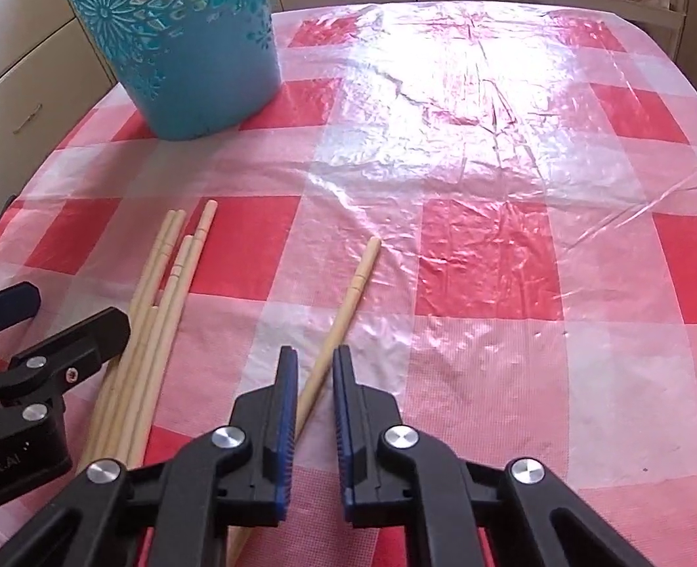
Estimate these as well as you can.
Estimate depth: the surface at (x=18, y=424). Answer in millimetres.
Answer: 69 mm
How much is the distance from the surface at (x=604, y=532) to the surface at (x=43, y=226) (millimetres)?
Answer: 297 mm
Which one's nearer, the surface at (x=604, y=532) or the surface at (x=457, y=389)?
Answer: The surface at (x=604, y=532)
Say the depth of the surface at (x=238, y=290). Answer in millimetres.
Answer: 157 mm
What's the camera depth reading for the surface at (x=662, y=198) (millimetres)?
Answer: 147 mm
